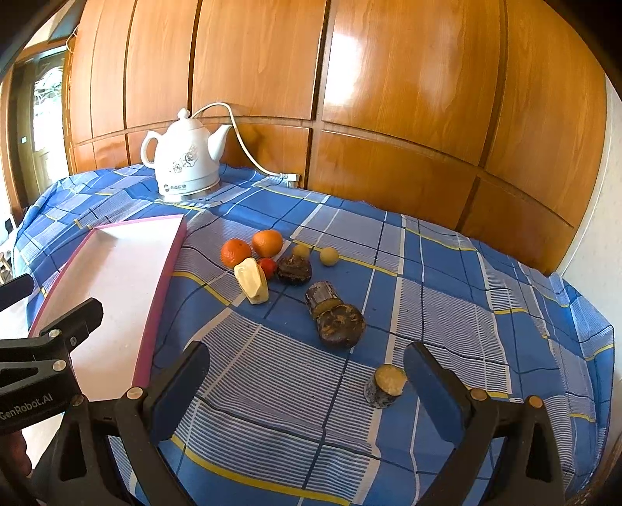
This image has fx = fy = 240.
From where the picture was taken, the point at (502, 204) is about 40.2 cm away.
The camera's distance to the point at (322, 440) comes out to 13.6 cm.
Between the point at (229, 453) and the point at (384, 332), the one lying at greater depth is the point at (384, 332).
